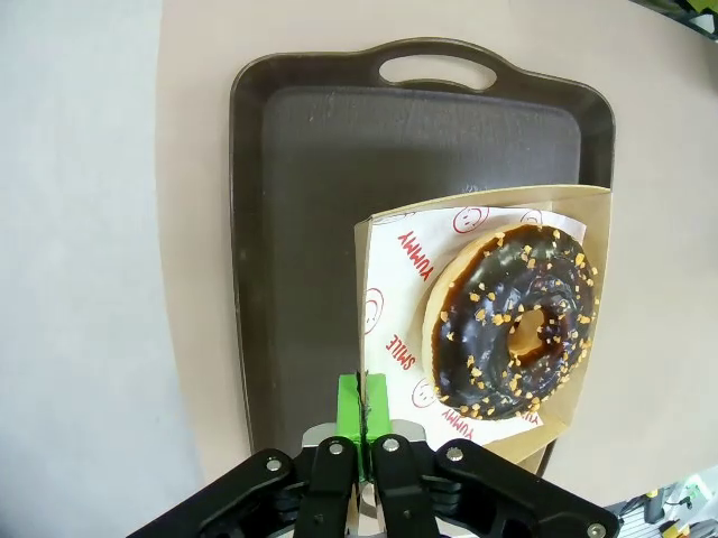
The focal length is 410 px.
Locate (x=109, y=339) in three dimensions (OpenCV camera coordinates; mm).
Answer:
(-503, 131, 707)

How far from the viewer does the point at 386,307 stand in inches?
6.04

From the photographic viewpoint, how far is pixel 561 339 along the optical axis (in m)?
0.160

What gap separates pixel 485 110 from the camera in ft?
0.915

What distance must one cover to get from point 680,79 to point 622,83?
0.082m

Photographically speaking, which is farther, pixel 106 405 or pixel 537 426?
pixel 106 405

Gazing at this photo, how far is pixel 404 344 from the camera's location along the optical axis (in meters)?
0.161

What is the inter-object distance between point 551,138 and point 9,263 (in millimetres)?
1008

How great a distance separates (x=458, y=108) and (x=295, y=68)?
12.2 cm

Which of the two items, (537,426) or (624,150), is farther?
(624,150)

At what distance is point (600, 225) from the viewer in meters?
0.173

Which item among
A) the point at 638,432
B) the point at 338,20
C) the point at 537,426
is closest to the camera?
the point at 537,426

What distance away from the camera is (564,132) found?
28.2cm

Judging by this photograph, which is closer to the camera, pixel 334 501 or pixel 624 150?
pixel 334 501

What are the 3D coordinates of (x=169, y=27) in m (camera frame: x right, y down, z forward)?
(-0.150, -0.196, 0.256)

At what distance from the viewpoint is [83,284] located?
2.221ft

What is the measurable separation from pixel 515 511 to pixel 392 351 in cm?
8.9

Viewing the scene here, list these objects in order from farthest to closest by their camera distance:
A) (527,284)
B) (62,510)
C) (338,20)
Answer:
(62,510) → (338,20) → (527,284)

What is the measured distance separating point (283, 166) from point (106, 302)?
2.001 ft

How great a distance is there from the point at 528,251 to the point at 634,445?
0.427m

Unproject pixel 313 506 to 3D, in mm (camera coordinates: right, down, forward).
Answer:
(-10, 51, 79)

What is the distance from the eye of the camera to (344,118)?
28.1cm

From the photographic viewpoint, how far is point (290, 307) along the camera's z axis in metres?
0.322
